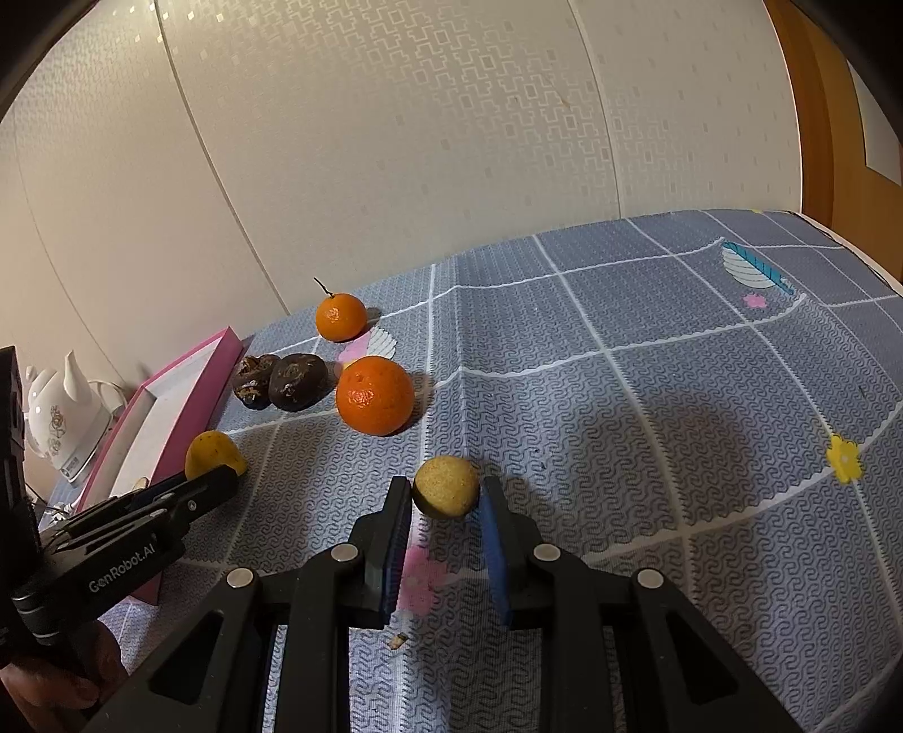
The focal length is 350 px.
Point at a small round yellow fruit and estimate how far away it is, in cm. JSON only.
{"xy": [446, 485], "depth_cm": 11.3}
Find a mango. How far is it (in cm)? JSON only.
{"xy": [211, 451], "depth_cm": 16.7}
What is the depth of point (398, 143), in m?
0.26
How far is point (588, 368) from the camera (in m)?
0.17
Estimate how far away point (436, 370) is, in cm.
20.1
